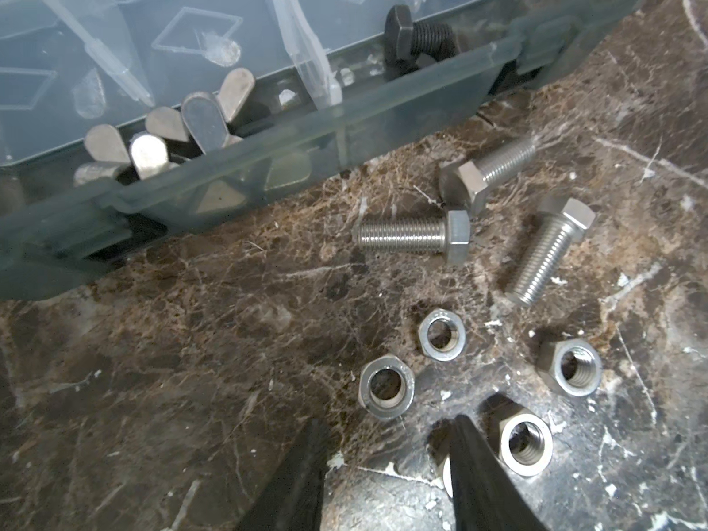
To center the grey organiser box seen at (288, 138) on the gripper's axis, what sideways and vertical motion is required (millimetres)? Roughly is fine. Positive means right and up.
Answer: (-35, 78)
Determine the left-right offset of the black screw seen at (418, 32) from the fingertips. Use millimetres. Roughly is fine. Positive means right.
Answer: 16
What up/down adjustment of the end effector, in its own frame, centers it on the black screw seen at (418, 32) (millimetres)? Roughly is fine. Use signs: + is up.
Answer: 118
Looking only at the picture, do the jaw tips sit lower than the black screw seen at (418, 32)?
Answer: yes
